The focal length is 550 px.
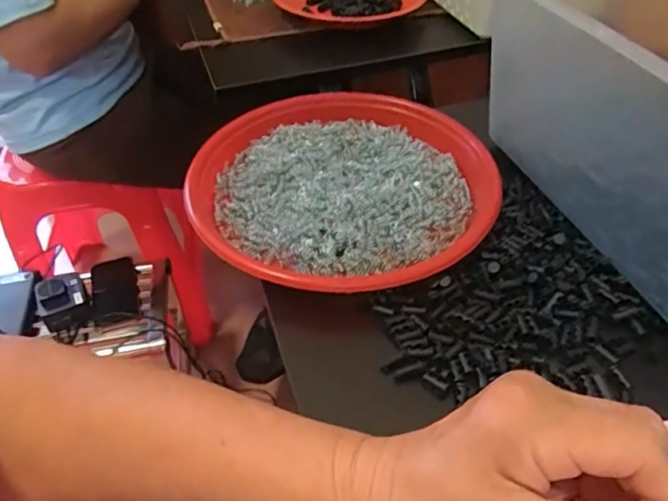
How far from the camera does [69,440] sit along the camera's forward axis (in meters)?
0.26

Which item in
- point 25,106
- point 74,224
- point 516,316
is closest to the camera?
point 516,316

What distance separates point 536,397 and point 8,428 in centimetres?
23.8

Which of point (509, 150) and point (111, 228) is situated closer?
point (509, 150)

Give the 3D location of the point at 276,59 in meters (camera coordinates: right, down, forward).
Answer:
(-0.075, -0.247, 0.709)

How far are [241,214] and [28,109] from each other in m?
0.61

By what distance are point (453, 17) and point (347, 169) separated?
0.39 m

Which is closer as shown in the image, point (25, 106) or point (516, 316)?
point (516, 316)

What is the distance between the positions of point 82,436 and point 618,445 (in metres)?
0.23

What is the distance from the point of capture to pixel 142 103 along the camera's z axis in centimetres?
91.0

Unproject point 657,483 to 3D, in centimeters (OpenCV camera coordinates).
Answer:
(11.7, 8.5, 19.9)

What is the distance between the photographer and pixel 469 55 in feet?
2.24

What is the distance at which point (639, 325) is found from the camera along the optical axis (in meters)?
0.35

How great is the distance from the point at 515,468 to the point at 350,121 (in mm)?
374

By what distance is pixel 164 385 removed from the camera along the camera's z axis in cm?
27.7

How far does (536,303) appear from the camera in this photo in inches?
14.11

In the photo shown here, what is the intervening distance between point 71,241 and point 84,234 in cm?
4.2

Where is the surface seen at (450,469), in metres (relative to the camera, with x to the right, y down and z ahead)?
(0.044, 0.082, 0.206)

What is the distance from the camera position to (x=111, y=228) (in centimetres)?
151.6

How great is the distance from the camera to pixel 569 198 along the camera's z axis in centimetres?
40.4

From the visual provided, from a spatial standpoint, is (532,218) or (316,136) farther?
(316,136)

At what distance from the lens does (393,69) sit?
0.65 meters

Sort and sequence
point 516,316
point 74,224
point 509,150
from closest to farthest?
point 516,316
point 509,150
point 74,224
